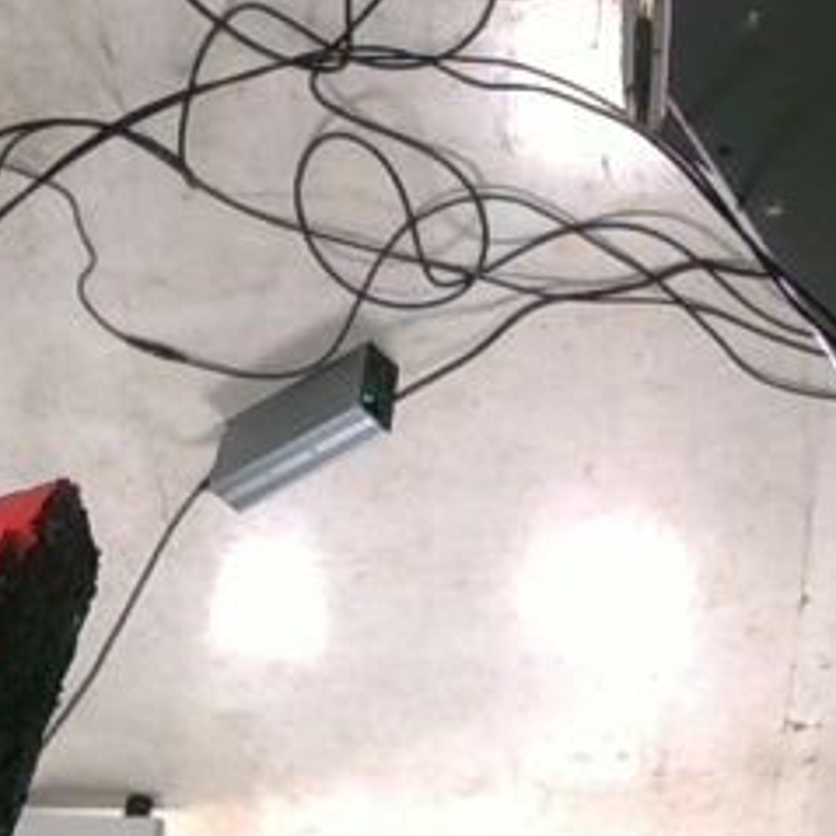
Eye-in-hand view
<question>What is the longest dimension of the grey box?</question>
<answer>approx. 23 cm</answer>
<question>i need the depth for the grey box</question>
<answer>approx. 139 cm</answer>
